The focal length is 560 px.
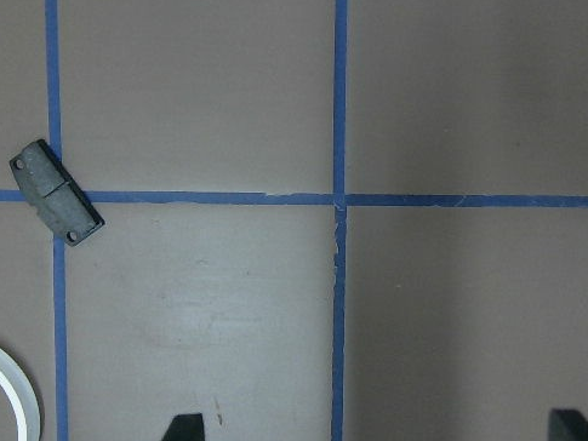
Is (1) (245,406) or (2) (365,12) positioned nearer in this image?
(2) (365,12)

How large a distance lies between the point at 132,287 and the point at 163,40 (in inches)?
8.32

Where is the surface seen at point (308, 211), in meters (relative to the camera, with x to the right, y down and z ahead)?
(0.013, -0.008, 0.481)

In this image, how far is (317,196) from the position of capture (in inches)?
18.90

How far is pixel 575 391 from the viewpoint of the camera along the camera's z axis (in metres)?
0.481

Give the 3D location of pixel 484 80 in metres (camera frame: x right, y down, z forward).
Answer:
(0.160, -0.118, 0.464)

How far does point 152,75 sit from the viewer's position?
480 millimetres

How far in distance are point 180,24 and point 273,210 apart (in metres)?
0.172

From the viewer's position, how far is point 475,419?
48.8 cm

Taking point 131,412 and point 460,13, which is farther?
point 131,412

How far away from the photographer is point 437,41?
46.4 centimetres

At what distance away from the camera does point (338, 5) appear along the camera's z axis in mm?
466

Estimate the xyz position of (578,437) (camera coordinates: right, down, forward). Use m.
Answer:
(0.065, 0.050, 0.124)

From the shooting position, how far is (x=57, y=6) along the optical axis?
0.479 metres

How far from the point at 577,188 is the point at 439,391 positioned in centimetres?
21.3

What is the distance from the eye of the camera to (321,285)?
48.6 centimetres

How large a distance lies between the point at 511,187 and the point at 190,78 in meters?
0.286

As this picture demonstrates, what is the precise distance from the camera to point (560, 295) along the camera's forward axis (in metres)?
0.475

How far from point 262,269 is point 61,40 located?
0.255m

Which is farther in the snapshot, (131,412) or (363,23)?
(131,412)

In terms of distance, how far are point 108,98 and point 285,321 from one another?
24.1 centimetres
